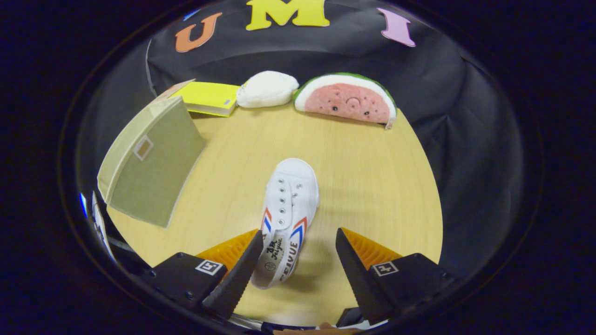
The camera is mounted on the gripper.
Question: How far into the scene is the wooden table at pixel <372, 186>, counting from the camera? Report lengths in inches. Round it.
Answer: 11 in

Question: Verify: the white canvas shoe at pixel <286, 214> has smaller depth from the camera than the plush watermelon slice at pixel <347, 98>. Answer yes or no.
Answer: yes

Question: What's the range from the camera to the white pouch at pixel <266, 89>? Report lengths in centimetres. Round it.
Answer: 35 cm

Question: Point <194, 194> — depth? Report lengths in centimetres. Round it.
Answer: 25 cm

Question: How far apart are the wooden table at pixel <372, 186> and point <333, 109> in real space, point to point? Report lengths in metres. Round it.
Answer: 0.25 m

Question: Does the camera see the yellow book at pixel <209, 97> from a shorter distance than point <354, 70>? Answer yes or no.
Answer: yes

